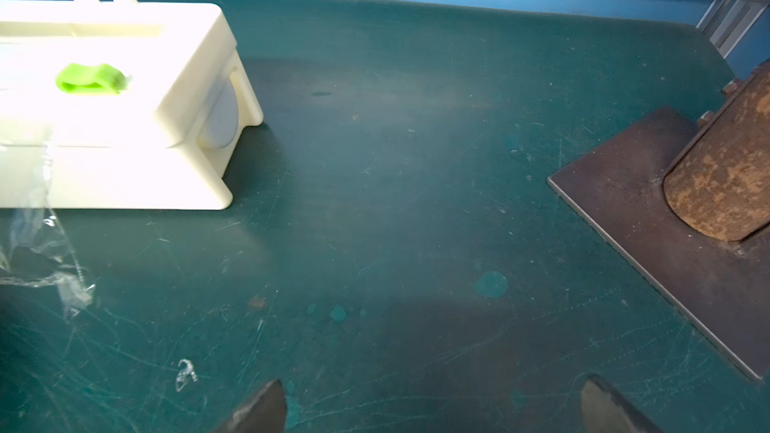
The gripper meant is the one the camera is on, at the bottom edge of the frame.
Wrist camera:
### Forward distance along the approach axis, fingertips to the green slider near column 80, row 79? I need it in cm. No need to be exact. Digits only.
9

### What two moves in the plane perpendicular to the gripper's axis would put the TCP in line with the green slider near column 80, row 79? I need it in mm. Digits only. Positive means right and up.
[-160, 81]

